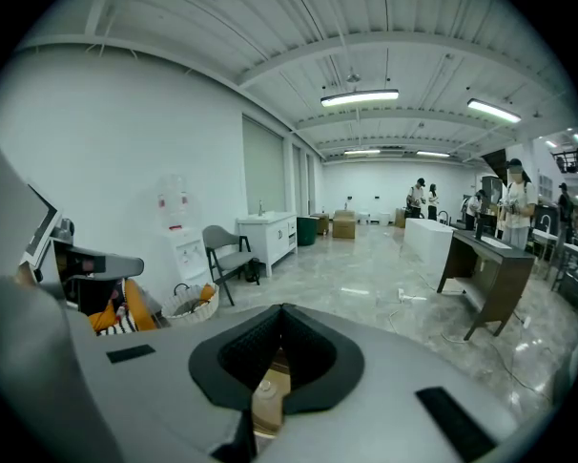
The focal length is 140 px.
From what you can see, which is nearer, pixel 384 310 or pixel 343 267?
pixel 384 310

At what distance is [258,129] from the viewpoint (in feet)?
7.82

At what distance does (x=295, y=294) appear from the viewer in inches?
60.92

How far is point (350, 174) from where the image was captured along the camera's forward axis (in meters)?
5.08

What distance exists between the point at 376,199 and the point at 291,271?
4688mm

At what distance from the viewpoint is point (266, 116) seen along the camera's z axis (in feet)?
7.56

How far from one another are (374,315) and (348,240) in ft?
8.12

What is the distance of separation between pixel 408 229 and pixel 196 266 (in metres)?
4.08

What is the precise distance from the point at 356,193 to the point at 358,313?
495.8 cm

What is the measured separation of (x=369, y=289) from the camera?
1513mm

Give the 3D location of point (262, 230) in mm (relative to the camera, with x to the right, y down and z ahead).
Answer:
(-328, -12, 1789)

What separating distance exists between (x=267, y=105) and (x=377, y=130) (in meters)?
3.10

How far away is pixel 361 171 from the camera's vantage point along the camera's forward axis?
489.5 centimetres

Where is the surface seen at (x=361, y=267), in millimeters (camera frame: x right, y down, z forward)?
(1111, 549, 2044)

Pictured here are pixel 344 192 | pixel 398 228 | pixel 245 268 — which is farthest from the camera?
pixel 344 192

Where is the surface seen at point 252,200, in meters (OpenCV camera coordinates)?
(-0.626, -0.523, 2.393)

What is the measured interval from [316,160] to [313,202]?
152.1 centimetres

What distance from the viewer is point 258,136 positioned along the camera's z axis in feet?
7.89

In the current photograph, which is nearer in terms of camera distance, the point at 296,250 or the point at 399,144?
the point at 296,250

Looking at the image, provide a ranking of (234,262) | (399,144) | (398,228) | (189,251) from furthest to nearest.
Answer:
1. (398,228)
2. (399,144)
3. (234,262)
4. (189,251)

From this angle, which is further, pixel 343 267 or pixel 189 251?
pixel 343 267

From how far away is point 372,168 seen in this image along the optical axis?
473.5 cm
